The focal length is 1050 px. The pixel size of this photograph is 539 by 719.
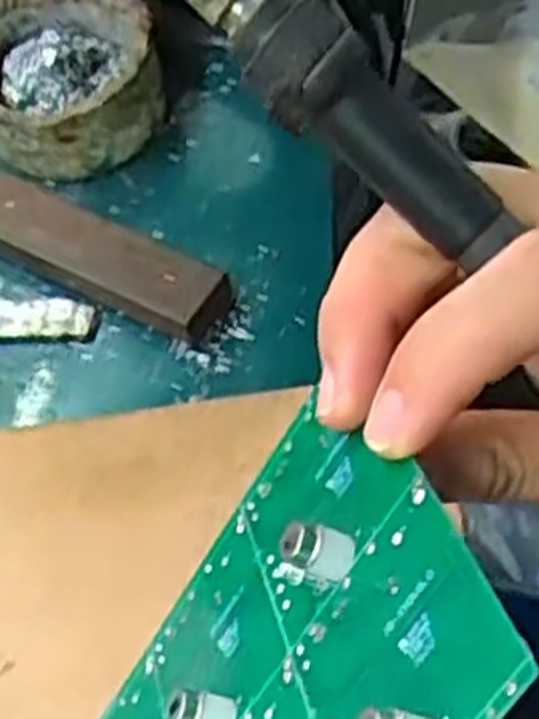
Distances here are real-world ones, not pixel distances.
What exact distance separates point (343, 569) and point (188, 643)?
0.063 m

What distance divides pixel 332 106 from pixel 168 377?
251mm

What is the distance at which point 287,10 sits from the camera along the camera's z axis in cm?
18.8

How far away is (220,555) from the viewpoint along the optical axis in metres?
0.243

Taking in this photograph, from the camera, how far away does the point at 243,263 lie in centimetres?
45.3

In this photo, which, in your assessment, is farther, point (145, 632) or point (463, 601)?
point (145, 632)

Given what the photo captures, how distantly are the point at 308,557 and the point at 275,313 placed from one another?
0.838 ft

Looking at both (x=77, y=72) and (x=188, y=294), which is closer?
(x=188, y=294)

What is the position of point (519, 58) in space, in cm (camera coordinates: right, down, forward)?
(19.1, -22.5, 83.5)

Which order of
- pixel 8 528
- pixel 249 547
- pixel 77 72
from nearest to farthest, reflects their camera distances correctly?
pixel 249 547 < pixel 8 528 < pixel 77 72

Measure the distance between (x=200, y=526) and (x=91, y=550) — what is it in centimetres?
3.8

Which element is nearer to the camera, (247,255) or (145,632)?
(145,632)

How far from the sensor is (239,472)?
0.386 m

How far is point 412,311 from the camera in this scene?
208mm

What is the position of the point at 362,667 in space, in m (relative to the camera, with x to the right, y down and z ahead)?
(0.016, 0.053, 0.176)

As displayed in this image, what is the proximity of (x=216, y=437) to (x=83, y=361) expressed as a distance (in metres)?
0.078

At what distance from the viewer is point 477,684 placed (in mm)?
148

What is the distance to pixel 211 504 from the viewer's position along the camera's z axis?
1.225 ft

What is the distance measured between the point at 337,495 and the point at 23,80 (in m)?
0.357

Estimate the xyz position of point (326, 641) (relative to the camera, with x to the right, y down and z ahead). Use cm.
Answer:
(1.0, 5.2, 18.9)

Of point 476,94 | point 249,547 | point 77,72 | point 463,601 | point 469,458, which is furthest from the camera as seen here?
point 476,94

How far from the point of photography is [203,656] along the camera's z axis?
0.753 ft

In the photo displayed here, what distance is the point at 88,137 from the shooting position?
0.486 meters
